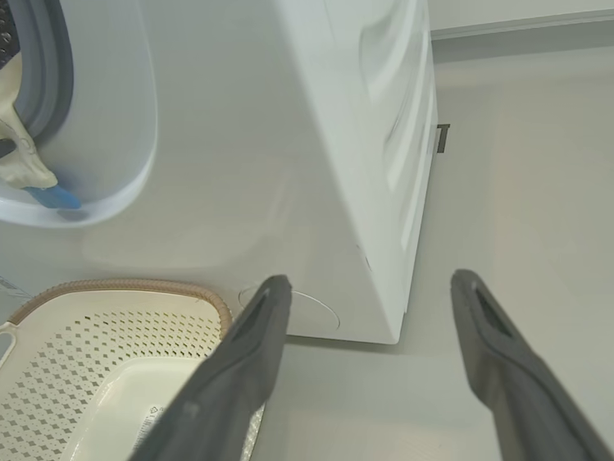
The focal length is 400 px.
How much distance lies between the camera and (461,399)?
378 mm

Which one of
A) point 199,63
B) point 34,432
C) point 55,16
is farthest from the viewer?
point 34,432

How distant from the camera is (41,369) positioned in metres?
0.50

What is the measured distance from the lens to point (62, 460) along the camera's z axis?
0.50 m

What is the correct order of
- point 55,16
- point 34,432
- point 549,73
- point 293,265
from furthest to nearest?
point 549,73 → point 34,432 → point 293,265 → point 55,16

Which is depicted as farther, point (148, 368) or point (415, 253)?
point (148, 368)

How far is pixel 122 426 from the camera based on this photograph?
503 millimetres

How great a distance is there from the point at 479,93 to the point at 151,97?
0.62m

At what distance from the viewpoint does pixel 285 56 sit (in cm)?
19.8

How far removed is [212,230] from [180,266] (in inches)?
3.26

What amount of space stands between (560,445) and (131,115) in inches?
11.86

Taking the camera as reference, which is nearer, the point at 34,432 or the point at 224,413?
the point at 224,413

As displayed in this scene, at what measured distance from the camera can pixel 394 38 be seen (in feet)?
1.20

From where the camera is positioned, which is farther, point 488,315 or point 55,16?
point 55,16

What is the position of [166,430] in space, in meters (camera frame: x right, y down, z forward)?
(-0.021, 0.031, 0.065)

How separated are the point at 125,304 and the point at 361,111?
342 millimetres

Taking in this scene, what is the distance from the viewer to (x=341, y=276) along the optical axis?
334 millimetres

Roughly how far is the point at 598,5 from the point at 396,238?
0.60m

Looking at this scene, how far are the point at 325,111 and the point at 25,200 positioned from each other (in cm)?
33.2

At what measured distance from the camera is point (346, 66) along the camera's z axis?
25.5 centimetres

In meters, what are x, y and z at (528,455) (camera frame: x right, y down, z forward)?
(0.035, 0.036, 0.059)

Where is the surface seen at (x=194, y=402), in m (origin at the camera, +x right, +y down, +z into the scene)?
(-0.018, 0.028, 0.069)

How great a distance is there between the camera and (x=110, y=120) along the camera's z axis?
0.30 m
